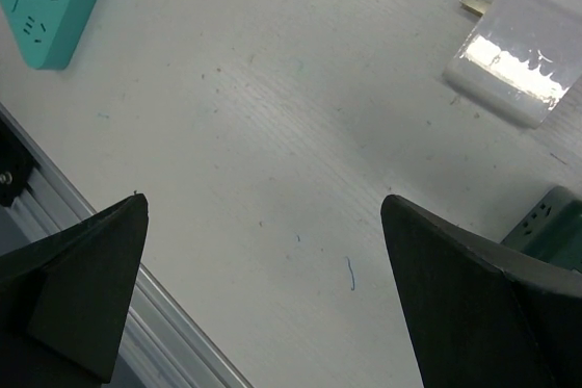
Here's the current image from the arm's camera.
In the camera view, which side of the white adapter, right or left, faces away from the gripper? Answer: right
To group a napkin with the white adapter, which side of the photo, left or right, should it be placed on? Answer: right
